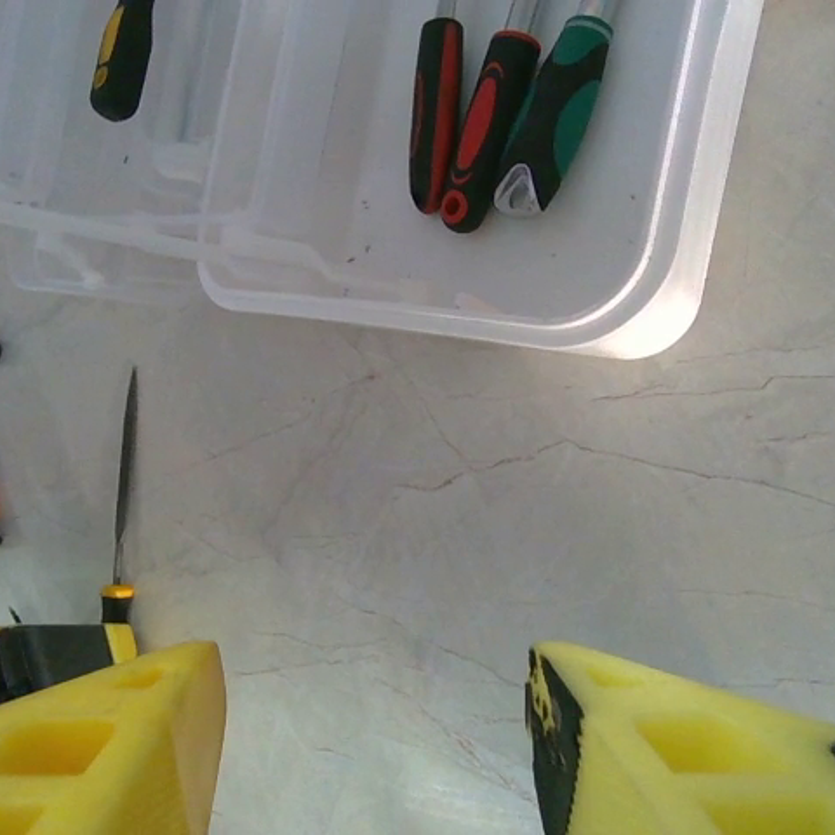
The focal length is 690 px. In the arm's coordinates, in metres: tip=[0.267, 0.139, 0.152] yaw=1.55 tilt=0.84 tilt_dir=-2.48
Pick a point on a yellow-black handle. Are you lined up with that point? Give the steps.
Yellow-black handle: at (129, 33)
Going straight down, the gripper lands at: (640, 595)
Offset right in the picture ≈ -0.139 m
Offset up in the picture ≈ 0.197 m
Picture right, in the arm's axes = (cos(yaw), sin(yaw)) = (cos(1.55), sin(1.55)) = (0.021, 1.000)
Picture up, in the arm's axes = (-sin(yaw), cos(yaw)) = (-1.000, 0.021)
Move = offset right × picture right + offset up × picture up = -0.139 × (0.021, 1.000) + 0.197 × (-1.000, 0.021) = (-0.200, -0.135) m
New position = tip + move = (0.267, 0.139) + (-0.200, -0.135) = (0.067, 0.004) m
Distance to move = √((-0.200)² + (-0.135)²) = 0.241 m
Lined up (within 0.02 m)? 0.241 ≥ 0.02, so no
